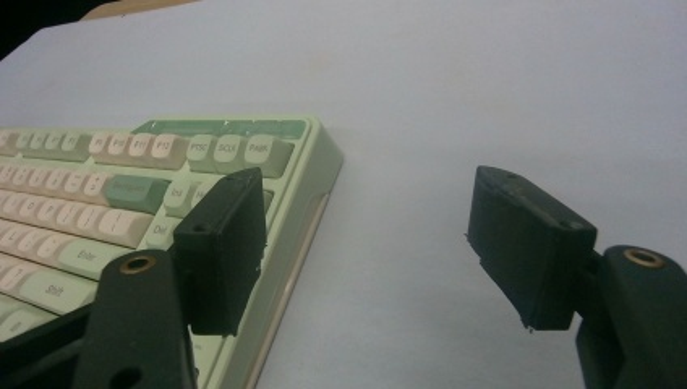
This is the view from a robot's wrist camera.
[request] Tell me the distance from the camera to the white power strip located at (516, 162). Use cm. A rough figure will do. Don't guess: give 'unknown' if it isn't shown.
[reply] unknown
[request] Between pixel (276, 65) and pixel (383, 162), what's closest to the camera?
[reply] Pixel (383, 162)
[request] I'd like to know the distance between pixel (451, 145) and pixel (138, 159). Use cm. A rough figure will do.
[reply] 17 cm
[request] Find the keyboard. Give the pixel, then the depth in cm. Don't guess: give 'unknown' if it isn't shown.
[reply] (122, 195), 18 cm
